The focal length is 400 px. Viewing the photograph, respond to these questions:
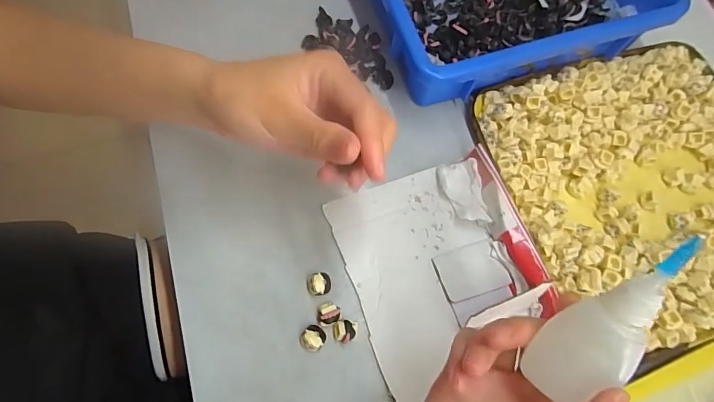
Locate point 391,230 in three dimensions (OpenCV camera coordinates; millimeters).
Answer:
(27, 23, 317)

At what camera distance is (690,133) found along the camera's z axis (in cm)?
34.9

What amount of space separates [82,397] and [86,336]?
0.154 ft

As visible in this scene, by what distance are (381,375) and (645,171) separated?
28.2cm

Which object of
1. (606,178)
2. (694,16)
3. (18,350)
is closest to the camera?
(18,350)

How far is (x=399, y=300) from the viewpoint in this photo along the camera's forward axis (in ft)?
0.98

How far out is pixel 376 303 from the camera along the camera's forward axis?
29.8 centimetres

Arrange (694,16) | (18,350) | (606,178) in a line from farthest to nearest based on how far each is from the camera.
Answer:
(694,16) → (606,178) → (18,350)

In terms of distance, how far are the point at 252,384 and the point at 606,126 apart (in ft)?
1.16

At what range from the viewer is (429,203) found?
1.067 ft

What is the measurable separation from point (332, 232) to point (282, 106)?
0.406 feet

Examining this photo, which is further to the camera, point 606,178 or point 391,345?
point 606,178

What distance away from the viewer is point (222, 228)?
311 mm

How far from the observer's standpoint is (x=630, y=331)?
16.0cm

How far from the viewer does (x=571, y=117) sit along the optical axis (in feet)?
1.10

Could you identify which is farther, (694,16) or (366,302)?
(694,16)

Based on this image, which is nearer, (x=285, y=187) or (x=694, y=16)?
(x=285, y=187)

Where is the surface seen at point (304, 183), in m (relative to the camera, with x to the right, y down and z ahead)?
(-0.042, -0.014, 0.321)

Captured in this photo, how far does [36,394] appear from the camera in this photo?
28.8 cm

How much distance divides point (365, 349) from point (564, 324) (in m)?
0.15

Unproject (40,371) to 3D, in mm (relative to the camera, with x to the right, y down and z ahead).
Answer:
(-233, 125, 295)

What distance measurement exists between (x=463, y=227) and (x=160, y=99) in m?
0.24

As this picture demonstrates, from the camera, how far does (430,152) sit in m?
0.34
